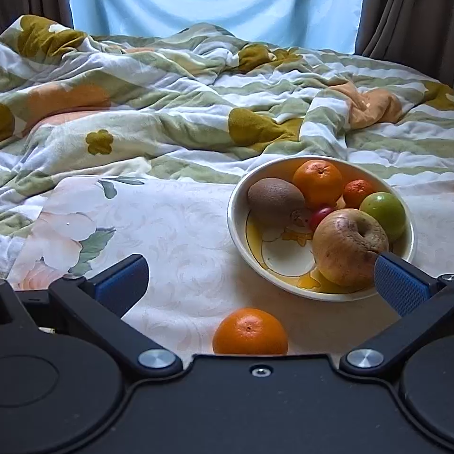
1. If the kiwi and the orange located at [249, 330] swapped places, would the kiwi look bigger to the camera afterward?
yes
2. If this scene were split into depth-ordered layers for compositing, would the layer for the orange located at [249, 330] sit above the layer for the kiwi?
yes
